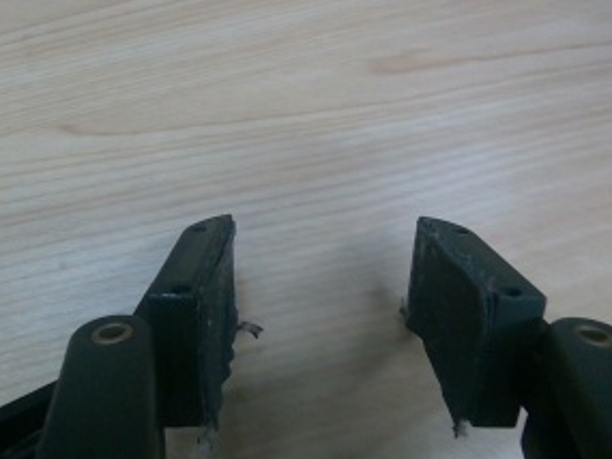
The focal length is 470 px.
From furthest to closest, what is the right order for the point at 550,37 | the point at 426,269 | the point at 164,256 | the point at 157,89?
1. the point at 550,37
2. the point at 157,89
3. the point at 164,256
4. the point at 426,269

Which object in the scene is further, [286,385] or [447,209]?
[447,209]

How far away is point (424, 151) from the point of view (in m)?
0.131

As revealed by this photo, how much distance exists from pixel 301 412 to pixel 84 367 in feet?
0.180

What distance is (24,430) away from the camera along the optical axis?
0.205ft

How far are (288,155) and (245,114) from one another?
0.018 m

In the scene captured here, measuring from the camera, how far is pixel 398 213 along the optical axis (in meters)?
0.122

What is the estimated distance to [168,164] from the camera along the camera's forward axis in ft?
0.399

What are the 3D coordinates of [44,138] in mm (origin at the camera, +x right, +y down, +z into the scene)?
(-70, -24, 121)

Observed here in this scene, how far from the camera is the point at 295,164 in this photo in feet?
0.411

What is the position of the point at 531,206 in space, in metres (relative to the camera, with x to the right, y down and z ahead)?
(0.059, -0.006, 0.126)

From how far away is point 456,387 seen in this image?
0.256 feet

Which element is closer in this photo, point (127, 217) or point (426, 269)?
point (426, 269)

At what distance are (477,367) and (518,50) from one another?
117mm

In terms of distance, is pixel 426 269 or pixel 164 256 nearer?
pixel 426 269

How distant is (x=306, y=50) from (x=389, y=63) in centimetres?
2.6

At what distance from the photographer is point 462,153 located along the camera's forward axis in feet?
0.431

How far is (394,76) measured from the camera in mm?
141

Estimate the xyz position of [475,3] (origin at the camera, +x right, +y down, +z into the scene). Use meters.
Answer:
(0.055, -0.074, 0.157)

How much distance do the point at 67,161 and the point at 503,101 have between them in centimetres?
12.4

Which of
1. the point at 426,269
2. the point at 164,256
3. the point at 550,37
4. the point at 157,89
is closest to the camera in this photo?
the point at 426,269

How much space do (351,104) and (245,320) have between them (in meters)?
0.069

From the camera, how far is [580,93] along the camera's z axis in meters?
0.145
